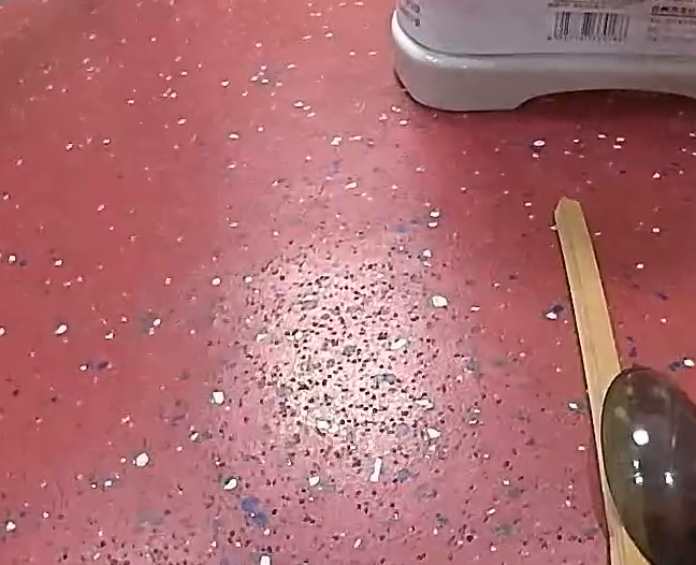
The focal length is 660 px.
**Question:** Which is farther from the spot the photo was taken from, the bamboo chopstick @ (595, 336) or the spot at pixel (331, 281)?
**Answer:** the spot at pixel (331, 281)

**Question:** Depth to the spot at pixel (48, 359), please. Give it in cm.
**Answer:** 17.9cm

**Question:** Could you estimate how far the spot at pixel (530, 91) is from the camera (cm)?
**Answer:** 23.4cm

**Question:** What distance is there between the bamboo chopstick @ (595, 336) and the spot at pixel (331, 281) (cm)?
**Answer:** 7.2cm

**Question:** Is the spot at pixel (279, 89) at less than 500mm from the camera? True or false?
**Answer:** true

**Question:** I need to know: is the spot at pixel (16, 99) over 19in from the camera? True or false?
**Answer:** false

